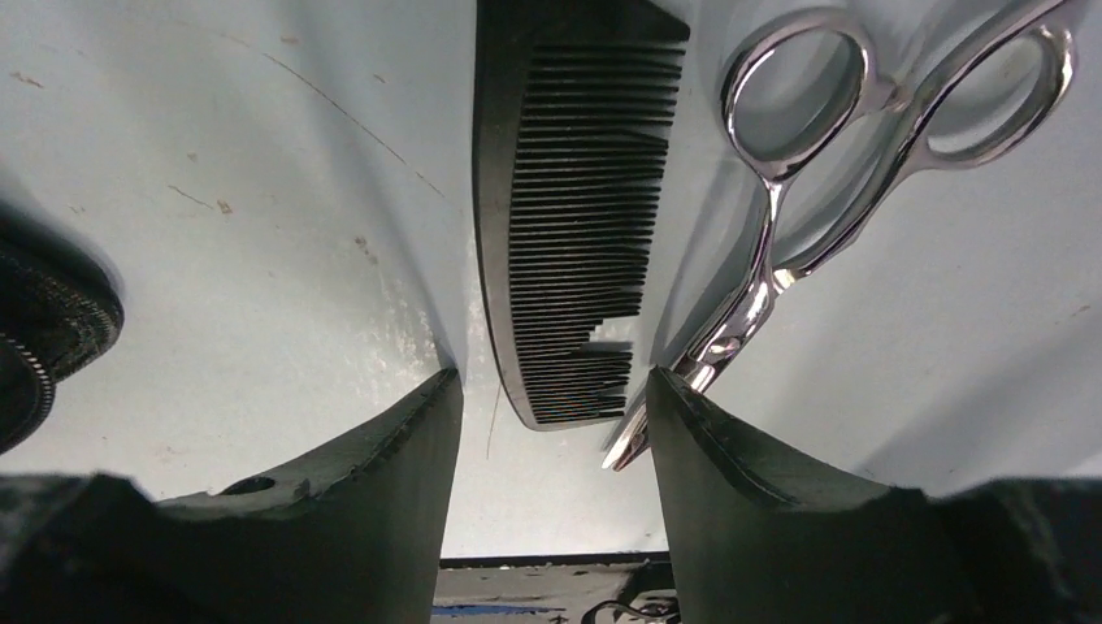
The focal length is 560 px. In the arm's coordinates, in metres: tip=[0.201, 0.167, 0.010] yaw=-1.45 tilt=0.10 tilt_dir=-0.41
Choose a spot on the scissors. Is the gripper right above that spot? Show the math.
Scissors: at (779, 163)
Where the gripper would land: (553, 378)
Error right in the image ≈ 0.043 m
Error up in the image ≈ 0.064 m
Image right, in the arm's axes = (cos(yaw), sin(yaw)) = (cos(-1.45), sin(-1.45)) = (0.121, -0.993)
Image up, in the arm's axes = (-sin(yaw), cos(yaw)) = (0.993, 0.121)
Move = error right × image right + error up × image up = 0.043 × (0.121, -0.993) + 0.064 × (0.993, 0.121) = (0.069, -0.035) m
New position = tip + move = (0.201, 0.167) + (0.069, -0.035) = (0.270, 0.132) m
Length of the move = √(0.069² + (-0.035)²) = 0.077 m
Lined up (within 0.02 m)? 0.077 ≥ 0.02, so no
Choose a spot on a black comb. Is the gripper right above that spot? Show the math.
Black comb: at (580, 57)
Where the gripper would land: (553, 378)
Error right in the image ≈ 0.005 m
Error up in the image ≈ 0.085 m
Image right, in the arm's axes = (cos(yaw), sin(yaw)) = (cos(-1.45), sin(-1.45)) = (0.121, -0.993)
Image up, in the arm's axes = (-sin(yaw), cos(yaw)) = (0.993, 0.121)
Move = error right × image right + error up × image up = 0.005 × (0.121, -0.993) + 0.085 × (0.993, 0.121) = (0.085, 0.005) m
New position = tip + move = (0.201, 0.167) + (0.085, 0.005) = (0.286, 0.172) m
Length of the move = √(0.085² + 0.005²) = 0.085 m
Lined up (within 0.02 m)? 0.085 ≥ 0.02, so no
